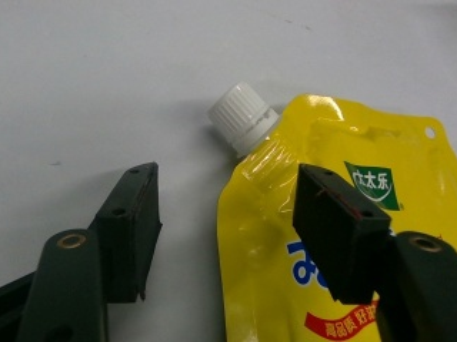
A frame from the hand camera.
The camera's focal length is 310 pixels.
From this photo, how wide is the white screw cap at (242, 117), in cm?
Roughly 2.2 cm.

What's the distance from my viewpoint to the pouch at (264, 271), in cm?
Estimated at 10.0 cm.

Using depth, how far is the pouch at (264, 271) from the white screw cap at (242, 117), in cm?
I get 5.6 cm.

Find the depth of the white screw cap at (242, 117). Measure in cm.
Around 11.7 cm.

